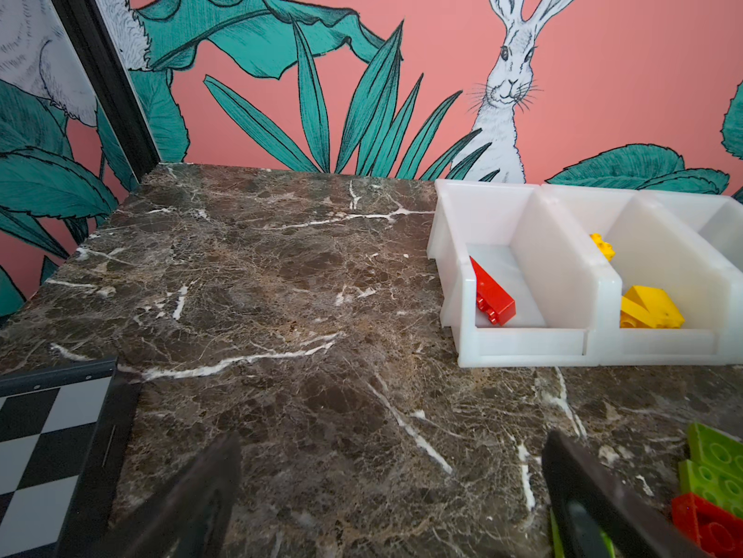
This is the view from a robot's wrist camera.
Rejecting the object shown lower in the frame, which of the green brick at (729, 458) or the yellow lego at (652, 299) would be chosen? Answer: the yellow lego
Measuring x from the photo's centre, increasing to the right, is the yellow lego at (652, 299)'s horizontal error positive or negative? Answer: positive
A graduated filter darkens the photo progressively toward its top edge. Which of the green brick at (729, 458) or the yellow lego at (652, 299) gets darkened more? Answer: the yellow lego
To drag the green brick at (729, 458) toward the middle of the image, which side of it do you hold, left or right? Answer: left
